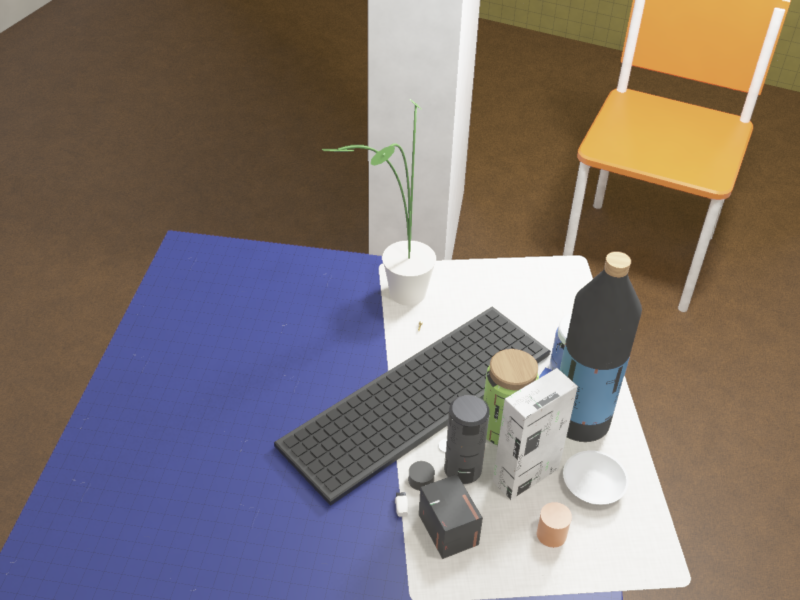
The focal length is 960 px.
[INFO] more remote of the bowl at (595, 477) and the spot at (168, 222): the spot at (168, 222)
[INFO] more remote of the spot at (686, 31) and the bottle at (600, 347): the spot at (686, 31)
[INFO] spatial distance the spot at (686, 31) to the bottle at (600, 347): 185 centimetres
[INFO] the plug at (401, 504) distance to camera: 128 centimetres
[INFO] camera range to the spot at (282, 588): 120 centimetres
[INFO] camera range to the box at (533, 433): 122 centimetres
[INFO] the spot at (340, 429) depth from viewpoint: 137 centimetres
